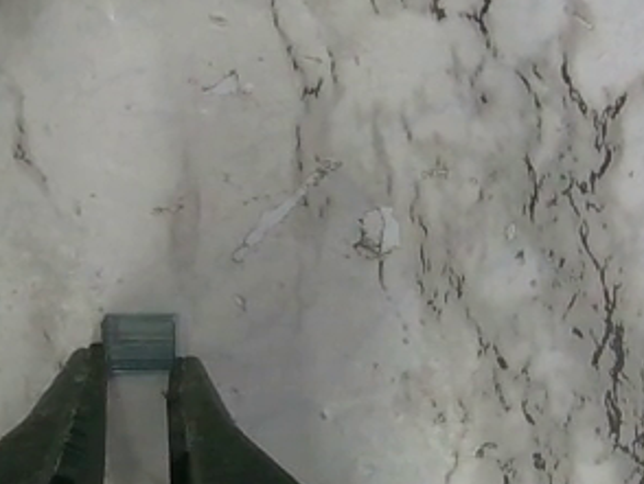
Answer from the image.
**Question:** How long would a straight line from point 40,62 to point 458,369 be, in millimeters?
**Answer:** Around 88 mm.

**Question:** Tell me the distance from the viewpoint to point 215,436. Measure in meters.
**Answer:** Around 0.102 m.

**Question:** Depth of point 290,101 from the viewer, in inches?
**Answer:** Around 5.6 in.

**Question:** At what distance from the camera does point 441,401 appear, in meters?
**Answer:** Around 0.154 m.

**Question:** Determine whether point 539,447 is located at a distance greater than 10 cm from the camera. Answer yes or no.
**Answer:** Yes.

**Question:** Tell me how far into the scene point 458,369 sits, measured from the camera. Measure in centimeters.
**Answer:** Around 15.3 cm.

